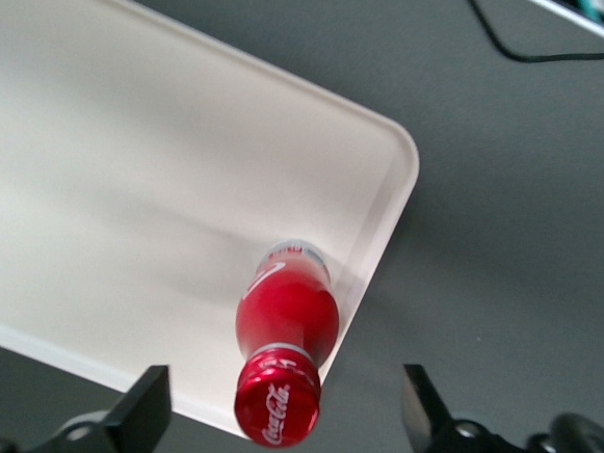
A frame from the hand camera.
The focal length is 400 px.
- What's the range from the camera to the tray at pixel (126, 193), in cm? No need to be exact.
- Roughly 29 centimetres.
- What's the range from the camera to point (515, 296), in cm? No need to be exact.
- Roughly 31 centimetres.
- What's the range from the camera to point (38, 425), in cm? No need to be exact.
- Roughly 31 centimetres.
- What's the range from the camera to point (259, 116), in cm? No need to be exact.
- Roughly 29 centimetres.
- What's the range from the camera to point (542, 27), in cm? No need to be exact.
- Roughly 28 centimetres.
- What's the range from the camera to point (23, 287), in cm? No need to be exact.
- Roughly 30 centimetres.
